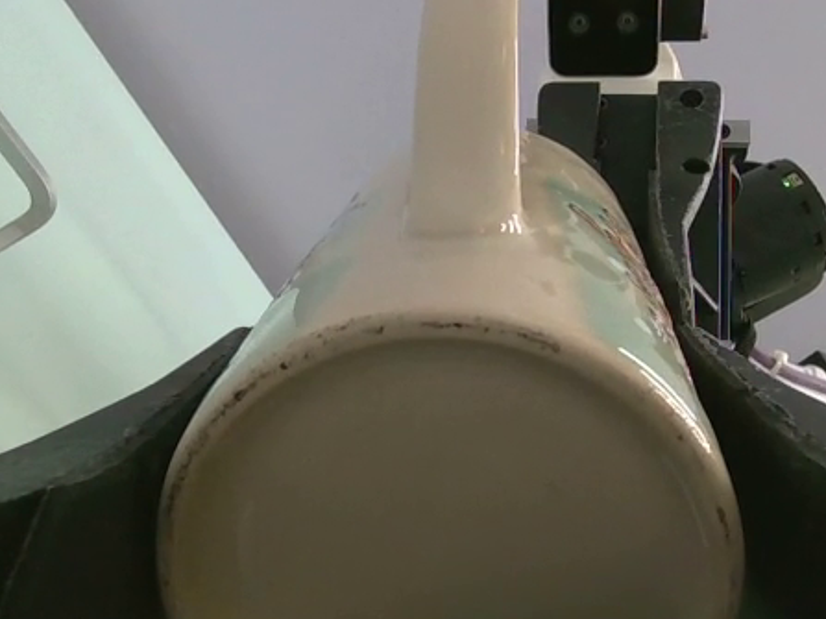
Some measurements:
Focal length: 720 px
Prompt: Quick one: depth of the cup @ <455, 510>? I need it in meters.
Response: 0.086 m

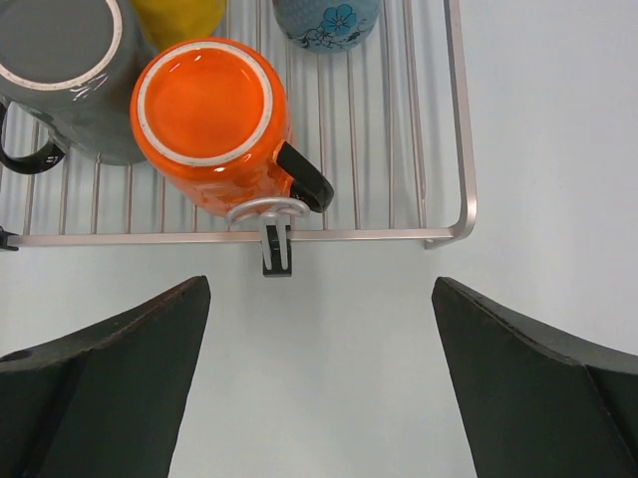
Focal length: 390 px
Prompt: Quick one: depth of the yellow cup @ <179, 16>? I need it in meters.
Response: 0.272 m

